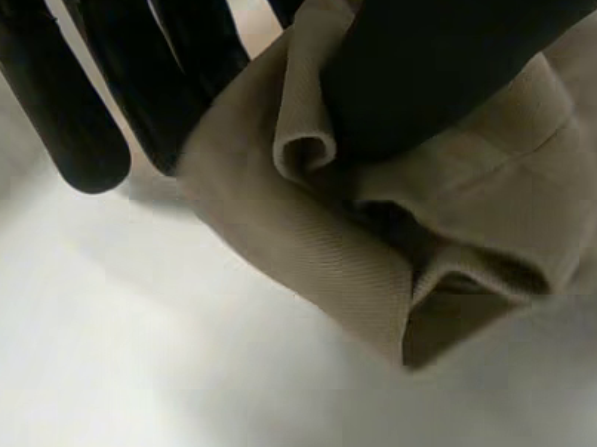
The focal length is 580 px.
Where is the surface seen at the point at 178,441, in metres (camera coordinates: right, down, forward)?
(-0.054, 0.096, 0.260)

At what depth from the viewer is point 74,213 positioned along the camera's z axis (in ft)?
1.835

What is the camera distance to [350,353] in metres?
0.250

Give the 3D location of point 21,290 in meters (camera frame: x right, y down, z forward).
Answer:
(-0.240, 0.058, 0.489)

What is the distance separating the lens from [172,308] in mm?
338

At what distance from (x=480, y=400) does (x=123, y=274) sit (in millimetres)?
267

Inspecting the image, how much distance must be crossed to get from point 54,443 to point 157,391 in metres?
0.067

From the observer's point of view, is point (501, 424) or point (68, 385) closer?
point (501, 424)

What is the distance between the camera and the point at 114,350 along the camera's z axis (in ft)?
1.107

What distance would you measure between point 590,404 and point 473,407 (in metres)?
0.036

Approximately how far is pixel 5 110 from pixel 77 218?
0.244 metres

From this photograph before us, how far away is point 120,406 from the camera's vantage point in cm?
29.7

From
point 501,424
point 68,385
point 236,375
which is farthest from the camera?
point 68,385

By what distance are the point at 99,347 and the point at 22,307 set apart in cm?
15.3

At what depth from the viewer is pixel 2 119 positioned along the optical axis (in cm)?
68.1

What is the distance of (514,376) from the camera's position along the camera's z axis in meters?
0.211

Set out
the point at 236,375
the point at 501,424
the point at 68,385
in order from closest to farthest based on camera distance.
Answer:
the point at 501,424 → the point at 236,375 → the point at 68,385

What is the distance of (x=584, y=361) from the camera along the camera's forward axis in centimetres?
20.4

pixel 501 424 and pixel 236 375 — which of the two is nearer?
pixel 501 424

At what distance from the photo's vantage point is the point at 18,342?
41.6 cm

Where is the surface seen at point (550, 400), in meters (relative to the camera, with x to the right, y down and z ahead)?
(0.081, 0.057, 0.200)

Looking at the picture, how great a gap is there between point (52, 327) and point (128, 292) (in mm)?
70
